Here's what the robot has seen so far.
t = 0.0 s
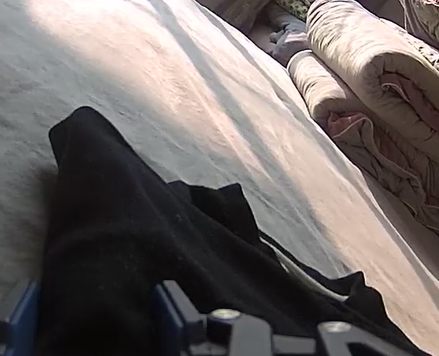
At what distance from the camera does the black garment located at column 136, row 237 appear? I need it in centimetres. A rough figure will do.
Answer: 18
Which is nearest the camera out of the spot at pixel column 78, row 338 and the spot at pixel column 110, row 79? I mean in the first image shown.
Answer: spot at pixel column 78, row 338
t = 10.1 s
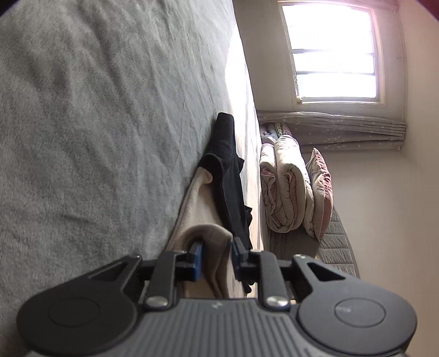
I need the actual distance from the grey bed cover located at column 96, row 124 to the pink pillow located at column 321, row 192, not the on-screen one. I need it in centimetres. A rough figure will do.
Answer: 131
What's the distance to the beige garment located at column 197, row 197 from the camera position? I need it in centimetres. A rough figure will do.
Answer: 20
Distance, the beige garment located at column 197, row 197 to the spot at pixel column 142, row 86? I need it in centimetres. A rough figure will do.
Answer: 12
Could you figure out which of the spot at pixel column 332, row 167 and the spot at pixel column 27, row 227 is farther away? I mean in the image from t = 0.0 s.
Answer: spot at pixel column 332, row 167
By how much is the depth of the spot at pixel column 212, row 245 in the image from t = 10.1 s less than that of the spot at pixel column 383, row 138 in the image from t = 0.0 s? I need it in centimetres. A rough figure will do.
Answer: 92
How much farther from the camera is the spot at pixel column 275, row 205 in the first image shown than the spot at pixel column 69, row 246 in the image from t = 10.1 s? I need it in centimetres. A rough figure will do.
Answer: 37
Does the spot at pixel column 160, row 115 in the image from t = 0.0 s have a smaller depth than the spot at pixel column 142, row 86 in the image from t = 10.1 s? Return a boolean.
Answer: False
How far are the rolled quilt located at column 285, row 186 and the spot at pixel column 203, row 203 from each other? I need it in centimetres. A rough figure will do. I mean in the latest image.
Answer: 103
